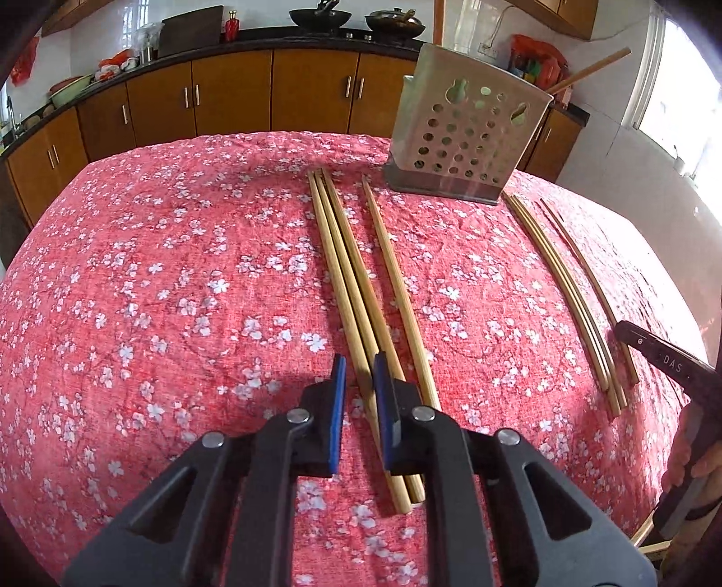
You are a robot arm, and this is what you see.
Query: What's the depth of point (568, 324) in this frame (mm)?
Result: 181 millimeters
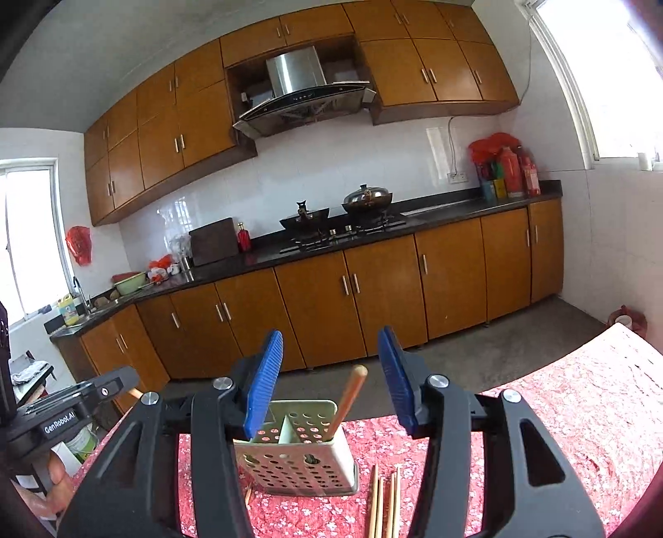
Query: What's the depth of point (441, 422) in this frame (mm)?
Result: 62 millimeters
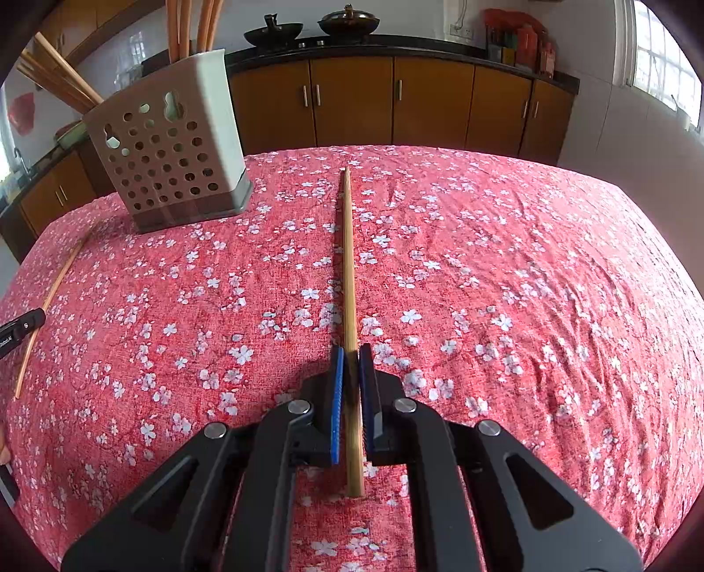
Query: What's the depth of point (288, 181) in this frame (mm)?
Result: 254 millimeters
